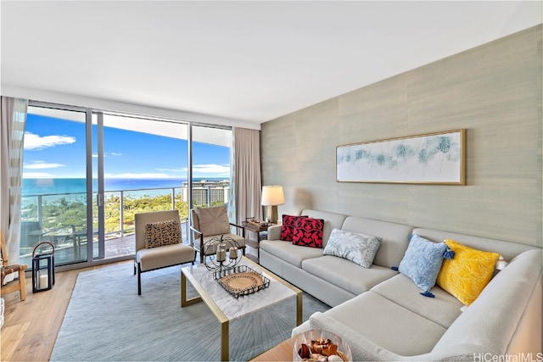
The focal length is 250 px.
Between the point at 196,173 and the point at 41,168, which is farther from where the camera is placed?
the point at 196,173

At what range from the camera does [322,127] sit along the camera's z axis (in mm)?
3771

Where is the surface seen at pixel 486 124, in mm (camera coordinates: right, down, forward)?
(1903, -503, 2184)

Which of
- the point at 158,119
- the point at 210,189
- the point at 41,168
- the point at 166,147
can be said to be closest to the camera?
the point at 41,168

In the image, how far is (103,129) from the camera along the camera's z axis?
370cm

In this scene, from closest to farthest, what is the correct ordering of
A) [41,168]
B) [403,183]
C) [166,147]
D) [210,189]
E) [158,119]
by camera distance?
[403,183], [41,168], [158,119], [210,189], [166,147]

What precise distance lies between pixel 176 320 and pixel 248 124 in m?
3.65

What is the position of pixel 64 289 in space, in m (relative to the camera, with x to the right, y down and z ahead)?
(-2.44, 1.28, 2.92)

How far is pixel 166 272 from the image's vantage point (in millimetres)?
3369

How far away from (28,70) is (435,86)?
423 cm

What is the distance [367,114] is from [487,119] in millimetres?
1208

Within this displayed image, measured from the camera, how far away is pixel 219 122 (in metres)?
4.60

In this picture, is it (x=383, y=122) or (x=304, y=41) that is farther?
(x=383, y=122)

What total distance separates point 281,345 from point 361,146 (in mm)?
2544

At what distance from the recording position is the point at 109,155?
4.23 metres

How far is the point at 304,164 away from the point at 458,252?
2496mm

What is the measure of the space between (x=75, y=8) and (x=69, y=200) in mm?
2774

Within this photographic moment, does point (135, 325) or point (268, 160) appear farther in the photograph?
point (268, 160)

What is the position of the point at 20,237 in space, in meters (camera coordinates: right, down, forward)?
(-3.26, 0.74, 3.21)

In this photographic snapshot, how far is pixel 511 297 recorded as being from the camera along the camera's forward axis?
1205 millimetres

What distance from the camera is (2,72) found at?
2625mm

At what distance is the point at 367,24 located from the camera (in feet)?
6.22

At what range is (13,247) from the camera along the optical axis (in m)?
3.04
